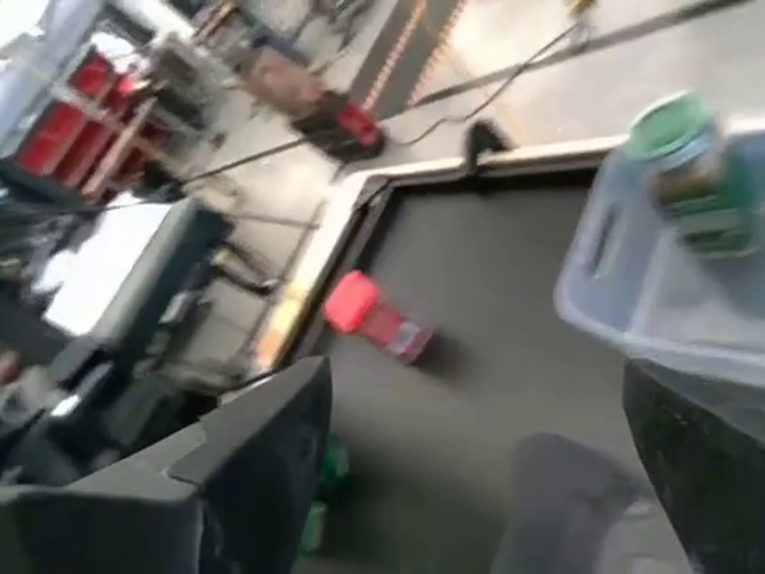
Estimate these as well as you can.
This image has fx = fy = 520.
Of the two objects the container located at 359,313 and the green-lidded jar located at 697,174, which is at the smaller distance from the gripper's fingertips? the green-lidded jar
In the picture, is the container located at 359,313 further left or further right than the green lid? left
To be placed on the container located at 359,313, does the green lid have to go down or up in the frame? down
